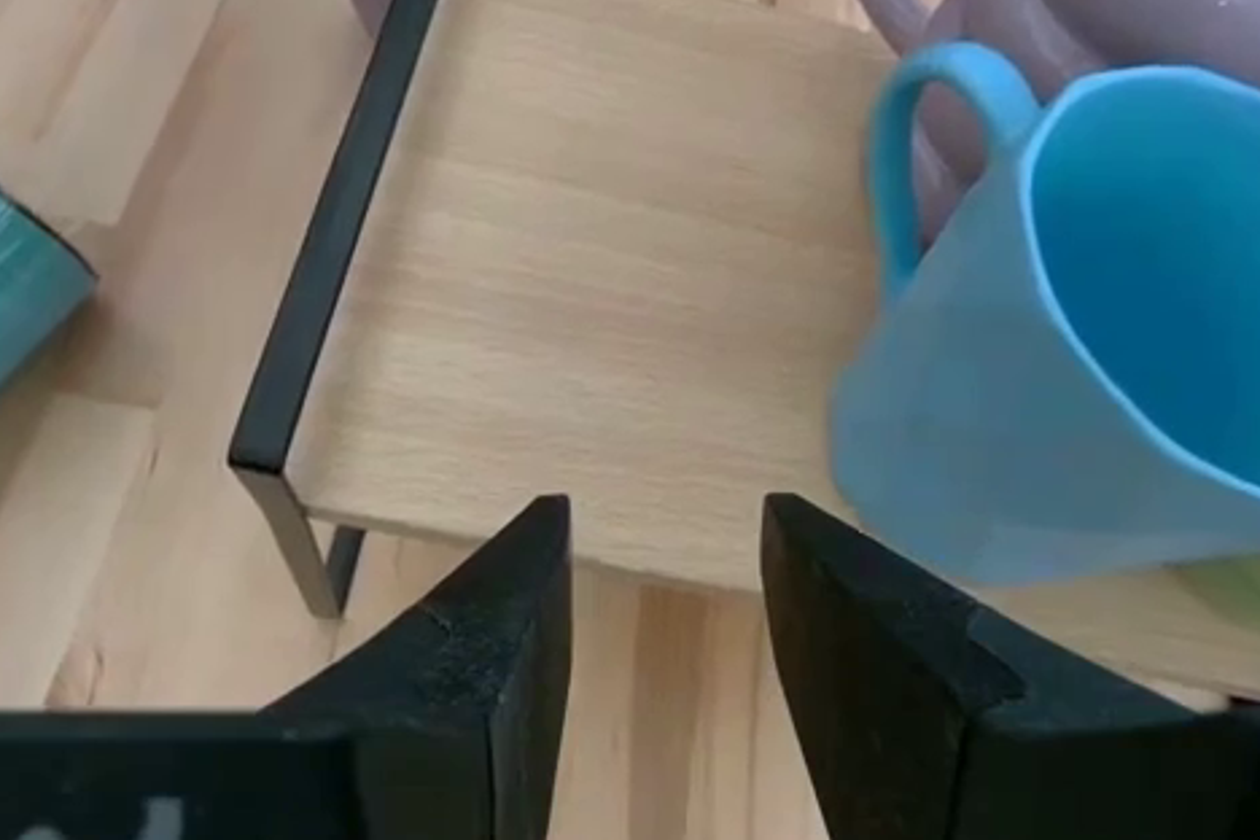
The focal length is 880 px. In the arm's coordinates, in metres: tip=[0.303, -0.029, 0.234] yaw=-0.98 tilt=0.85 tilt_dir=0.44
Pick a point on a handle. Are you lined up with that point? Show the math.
Handle: pixel (967, 65)
Spot straight below the gripper: (510, 721)
Error right in the image ≈ 0.070 m
Error up in the image ≈ 0.104 m
Image right, in the arm's axes = (cos(yaw), sin(yaw)) = (cos(-0.98), sin(-0.98)) = (0.557, -0.830)
Image up, in the arm's axes = (-sin(yaw), cos(yaw)) = (0.830, 0.557)
Move = error right × image right + error up × image up = 0.070 × (0.557, -0.830) + 0.104 × (0.830, 0.557) = (0.125, 0.000) m
Goal = tip + move = (0.303, -0.029) + (0.125, 0.000) = (0.428, -0.029) m
Length of the move = √(0.125² + 0.000²) = 0.125 m
Lined up (within 0.02 m)? 0.125 ≥ 0.02, so no
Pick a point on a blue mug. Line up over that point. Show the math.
Blue mug: pixel (1159, 332)
Spot straight below the gripper: (510, 721)
Error right in the image ≈ 0.133 m
Error up in the image ≈ 0.069 m
Image right, in the arm's axes = (cos(yaw), sin(yaw)) = (cos(-0.98), sin(-0.98)) = (0.557, -0.830)
Image up, in the arm's axes = (-sin(yaw), cos(yaw)) = (0.830, 0.557)
Move = error right × image right + error up × image up = 0.133 × (0.557, -0.830) + 0.069 × (0.830, 0.557) = (0.131, -0.072) m
Goal = tip + move = (0.303, -0.029) + (0.131, -0.072) = (0.434, -0.101) m
Length of the move = √(0.131² + (-0.072)²) = 0.149 m
Lined up before the move (within 0.02 m)? 0.149 ≥ 0.02, so no
